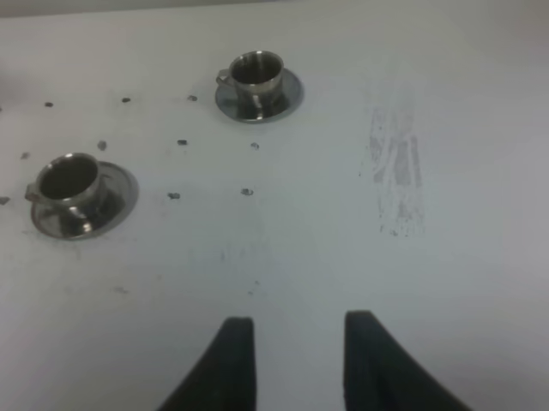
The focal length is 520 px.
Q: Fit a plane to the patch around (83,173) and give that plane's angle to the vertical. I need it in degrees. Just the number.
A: 53
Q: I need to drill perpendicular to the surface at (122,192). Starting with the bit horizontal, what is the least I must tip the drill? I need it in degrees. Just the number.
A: 64
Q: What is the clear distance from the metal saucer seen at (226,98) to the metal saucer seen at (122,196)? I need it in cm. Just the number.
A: 12
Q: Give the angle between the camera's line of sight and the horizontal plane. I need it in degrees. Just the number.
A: 50
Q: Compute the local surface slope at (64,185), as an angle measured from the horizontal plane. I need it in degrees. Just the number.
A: 43
